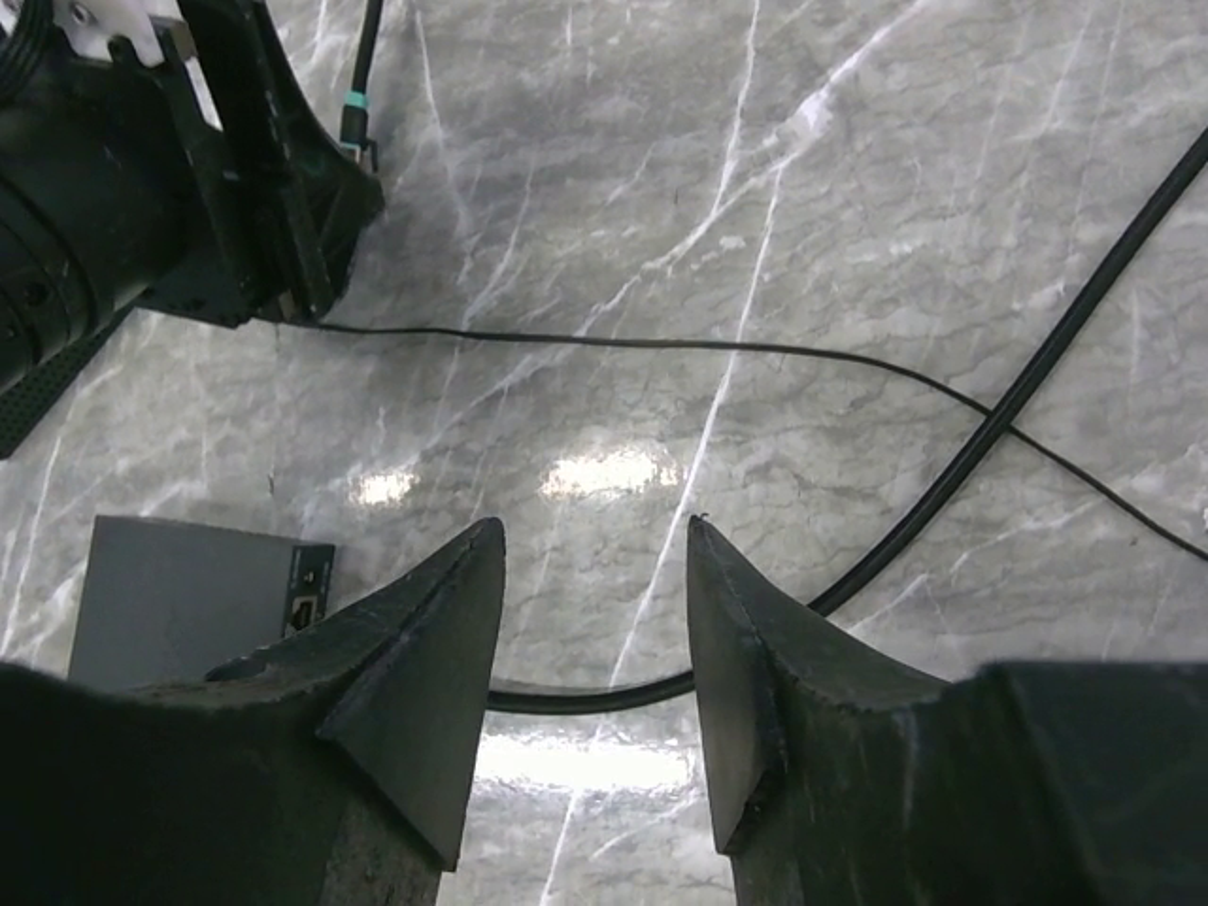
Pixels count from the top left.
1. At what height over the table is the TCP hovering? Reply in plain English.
The tool tip's height over the table is 119 mm.
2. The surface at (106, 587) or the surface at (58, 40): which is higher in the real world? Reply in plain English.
The one that's higher is the surface at (58, 40).
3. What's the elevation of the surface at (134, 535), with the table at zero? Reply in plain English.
Relative to the table, the height of the surface at (134, 535) is 25 mm.
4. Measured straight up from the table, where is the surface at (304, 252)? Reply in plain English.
Measured up from the table, the surface at (304, 252) is at 68 mm.
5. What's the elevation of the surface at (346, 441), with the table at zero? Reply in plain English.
The surface at (346, 441) is 0 mm above the table.
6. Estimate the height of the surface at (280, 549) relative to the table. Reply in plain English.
Measured up from the table, the surface at (280, 549) is at 25 mm.
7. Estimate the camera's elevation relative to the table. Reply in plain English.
The camera is 262 mm above the table.
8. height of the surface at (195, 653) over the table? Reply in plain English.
Relative to the table, the height of the surface at (195, 653) is 25 mm.
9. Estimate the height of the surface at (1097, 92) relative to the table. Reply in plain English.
Measured up from the table, the surface at (1097, 92) is at 0 mm.
